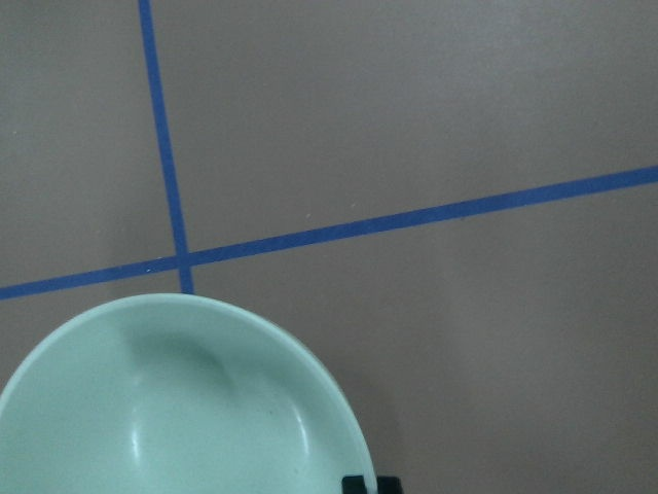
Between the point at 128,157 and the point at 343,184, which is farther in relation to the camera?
the point at 128,157

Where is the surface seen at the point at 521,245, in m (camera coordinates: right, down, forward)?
(0.121, 0.000, 0.298)

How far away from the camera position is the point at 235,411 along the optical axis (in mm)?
209

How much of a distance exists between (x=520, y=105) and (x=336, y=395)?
222 mm

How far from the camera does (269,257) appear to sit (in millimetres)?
333

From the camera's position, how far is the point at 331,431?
0.198 meters

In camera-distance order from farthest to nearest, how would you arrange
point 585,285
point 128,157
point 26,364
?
point 128,157 → point 585,285 → point 26,364

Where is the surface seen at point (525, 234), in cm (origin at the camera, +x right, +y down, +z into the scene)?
(12.4, -0.7, 29.8)

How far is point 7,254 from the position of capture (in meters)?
0.380

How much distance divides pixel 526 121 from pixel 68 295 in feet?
1.159

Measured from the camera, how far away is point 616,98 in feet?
0.957

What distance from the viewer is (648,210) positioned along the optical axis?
285 millimetres

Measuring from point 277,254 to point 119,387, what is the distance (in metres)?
0.147

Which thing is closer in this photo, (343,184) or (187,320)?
(187,320)

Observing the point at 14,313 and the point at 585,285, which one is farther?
the point at 14,313

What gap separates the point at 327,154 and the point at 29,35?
0.910 feet

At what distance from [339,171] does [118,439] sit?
20.6 cm

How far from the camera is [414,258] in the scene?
12.27 inches

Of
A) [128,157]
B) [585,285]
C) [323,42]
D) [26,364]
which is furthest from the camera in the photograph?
[128,157]

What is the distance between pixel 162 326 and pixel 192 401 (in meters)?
0.038

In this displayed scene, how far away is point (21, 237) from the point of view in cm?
37.8

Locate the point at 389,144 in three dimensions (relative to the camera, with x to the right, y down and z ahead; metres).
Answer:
(0.040, -0.068, 0.320)

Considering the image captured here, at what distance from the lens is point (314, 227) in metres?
0.327
